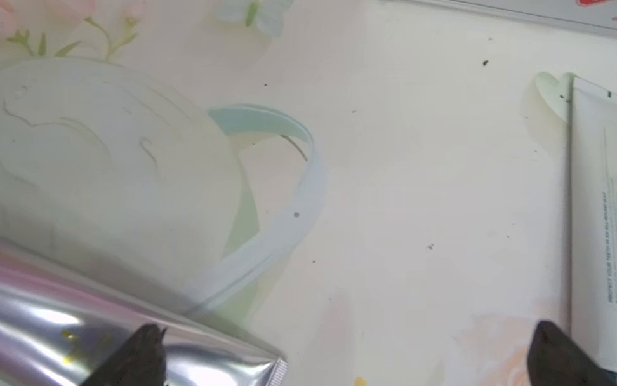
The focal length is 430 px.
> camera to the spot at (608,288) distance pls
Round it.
0.21 m
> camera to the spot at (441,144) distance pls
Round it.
0.23 m
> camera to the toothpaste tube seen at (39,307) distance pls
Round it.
0.18 m
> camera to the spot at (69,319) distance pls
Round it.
0.19 m
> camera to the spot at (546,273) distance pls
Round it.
0.23 m
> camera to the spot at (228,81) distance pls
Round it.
0.23 m
